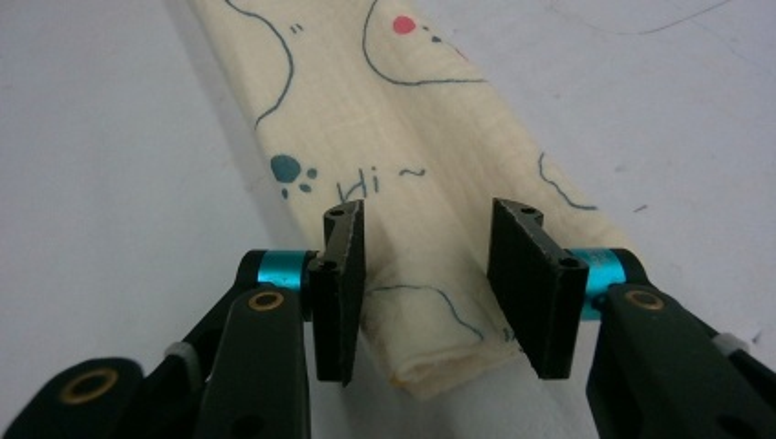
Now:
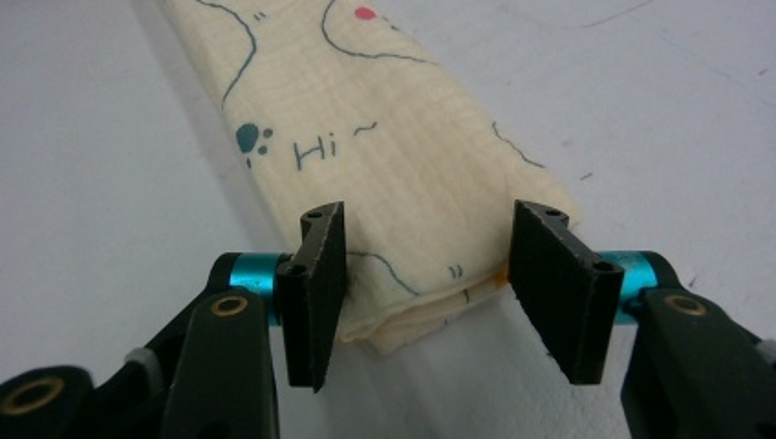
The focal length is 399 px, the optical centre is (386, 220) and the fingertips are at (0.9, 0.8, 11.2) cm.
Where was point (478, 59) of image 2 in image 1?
[523, 67]
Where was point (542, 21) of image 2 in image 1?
[595, 25]
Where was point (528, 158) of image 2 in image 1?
[575, 186]
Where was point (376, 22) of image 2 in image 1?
[415, 36]
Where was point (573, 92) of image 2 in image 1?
[628, 110]
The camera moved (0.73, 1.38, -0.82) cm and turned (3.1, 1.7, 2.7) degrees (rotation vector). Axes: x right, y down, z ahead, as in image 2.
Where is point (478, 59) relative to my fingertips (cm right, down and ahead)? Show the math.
Match in image 1: (523, 67)
Lens distortion: small
With the camera's turn undone = (523, 67) rotated by (-3.1, -1.7, -2.7) degrees = (501, 87)
Disparity in y = 87 - 59 = 28 px
Pixels from centre = 87 - 220 = -133 px
Depth = (focal length * move down - pixels from centre * move ahead) / disparity = (399 * 1.38 - (-133) * (-0.82)) / 28 = (550.62 - 109.06) / 28 = 441.56 / 28 = 15.8 cm
Right of the camera = (x - centre x) * depth / focal length = (478 - 386) * 15.8 / 399 = 3.6 cm
Down from the camera = (y - centre y) * depth / focal length = (59 - 220) * 15.8 / 399 = -6.4 cm
Offset = (right, down, depth) - fingertips = (3.6, -6.4, 15.8) - (0.9, 0.8, 11.2) = (2.7, -7.2, 4.6) cm
Between the fingers? no
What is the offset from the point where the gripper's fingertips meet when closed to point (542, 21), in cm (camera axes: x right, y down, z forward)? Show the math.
Match in image 1: (595, 25)
Lens distortion: small
With the camera's turn undone = (595, 25) rotated by (-3.1, -1.7, -2.7) degrees = (567, 45)
Disparity in x = 567 - 542 = 25 px
Pixels from centre = 567 - 386 = 181 px
Depth = (focal length * move right - pixels from centre * move ahead) / disparity = (399 * 0.73 - 181 * (-0.82)) / 25 = (291.27 - (-148.42)) / 25 = 439.69 / 25 = 17.6 cm
Right of the camera: about 7.0 cm
Down from the camera: about -8.9 cm
Offset = (right, down, depth) - fingertips = (7.0, -8.9, 17.6) - (0.9, 0.8, 11.2) = (6.1, -9.7, 6.4) cm
Between the fingers? no
